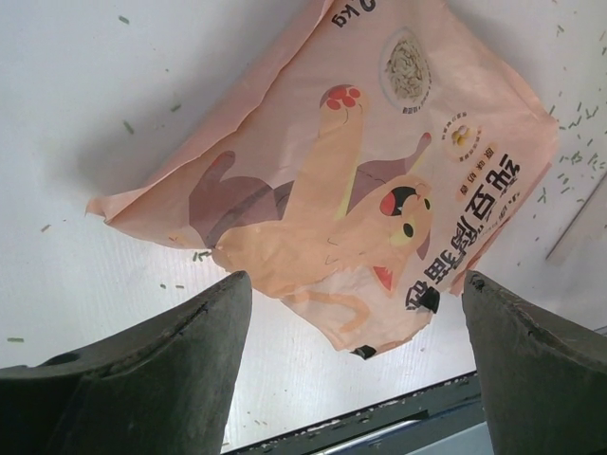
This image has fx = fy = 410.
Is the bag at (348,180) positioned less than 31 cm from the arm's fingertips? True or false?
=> True.
